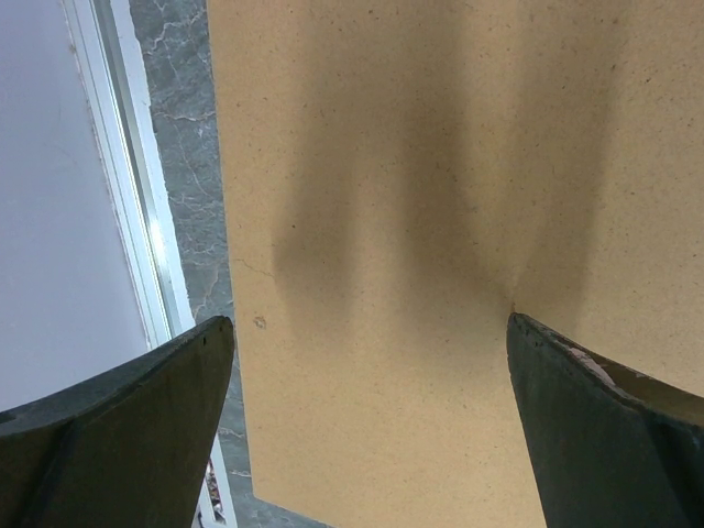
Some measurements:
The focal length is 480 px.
**Question:** Estimate how far point <17, 384> lies from point <19, 44> in the physical scene. Write numbers in words.
**Answer:** sixteen centimetres

**Question:** What is the depth value of point <536, 428>? Write numbers in words.
**Answer:** twelve centimetres

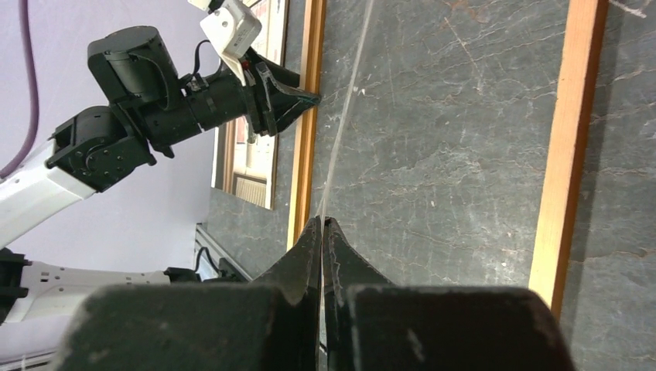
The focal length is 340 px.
**Question:** Estimate how far point <577, 355> lies from point <410, 192> in the physical scene. Write numbers in words.
**Answer:** eighteen centimetres

**Question:** What is the depth value of point <122, 77>? Write numbers in words.
**Answer:** thirty-two centimetres

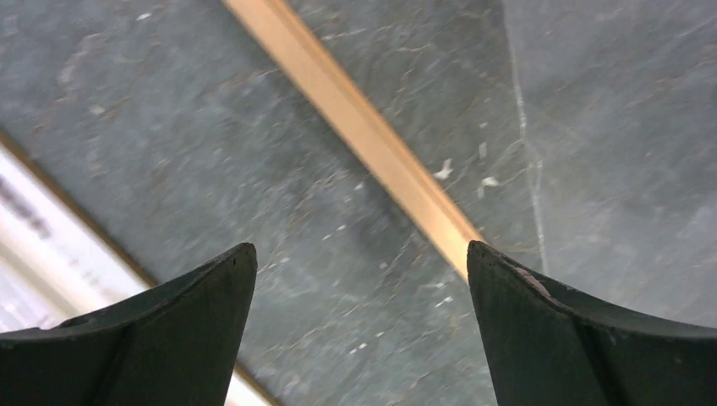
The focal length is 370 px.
**Question:** Estimate how far point <174, 321> lies from point <278, 264> in the physical scene. Write numbers in words.
**Answer:** thirteen centimetres

**Question:** What is the depth value of point <699, 155>? Write numbers in words.
**Answer:** eighteen centimetres

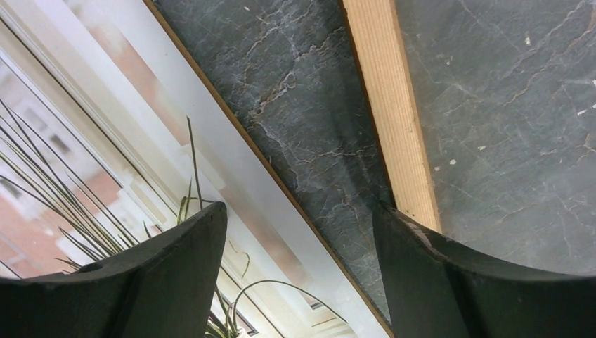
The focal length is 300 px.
**Question:** Estimate how far point <580, 164> lies from point <405, 268> in the physical scene. Write numbers in words.
**Answer:** ten centimetres

**Question:** What is the depth value of point <237, 21>? Write numbers in words.
**Answer:** twelve centimetres

